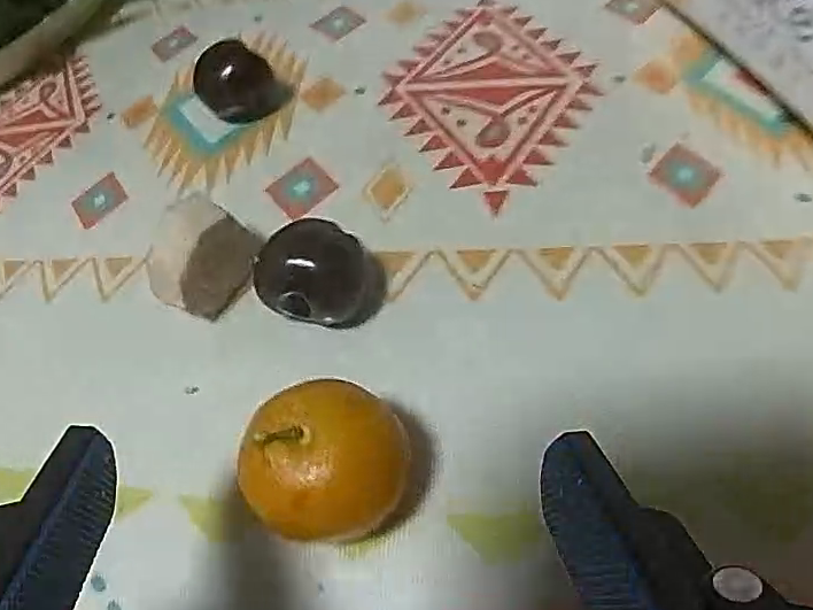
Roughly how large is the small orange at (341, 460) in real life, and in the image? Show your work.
Actual size ≈ 3.3 cm
Opposite edges: (239, 460), (410, 460)
Size in the image = 410 - 239 = 171 px
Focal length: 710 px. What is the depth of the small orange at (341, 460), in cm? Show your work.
Distance = focal length · actual size / size in the image = 710 · 3.3 / 171 = 13.7 cm
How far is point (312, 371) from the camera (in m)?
0.17
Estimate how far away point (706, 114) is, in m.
0.19
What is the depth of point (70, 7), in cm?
29.0
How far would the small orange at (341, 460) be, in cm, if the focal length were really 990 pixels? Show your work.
Distance = focal length · actual size / size in the image = 990 · 3.3 / 171 = 19.1 cm
